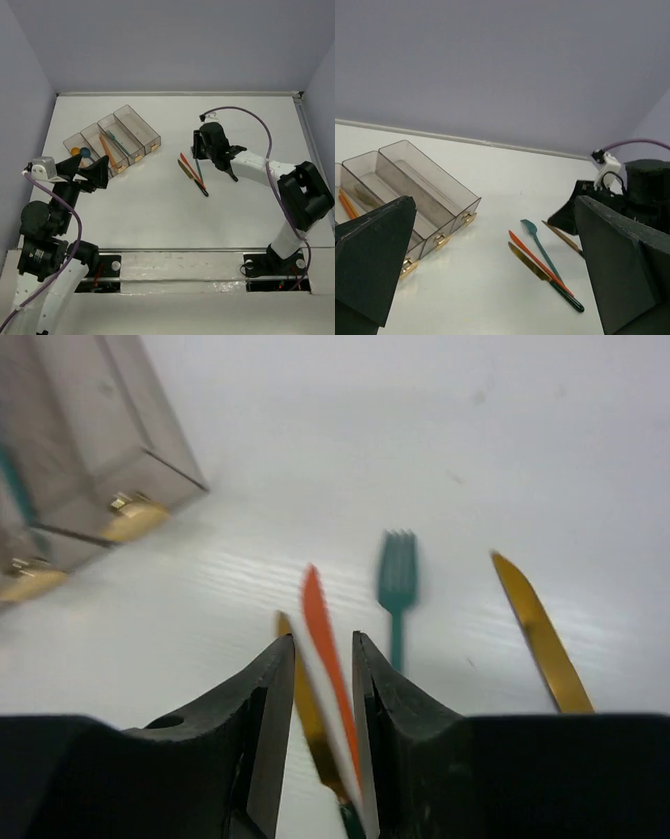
Where is the teal plastic fork near x=398, y=582 left-right relative to the gripper fingers, and how far?
Answer:
4 cm right
Estimate the distance between the camera and the thin orange plastic knife near x=313, y=598.
Answer:
25 cm
Along the approach direction, how far is the teal plastic fork near x=398, y=582 past the fingertips?
Answer:
7 cm
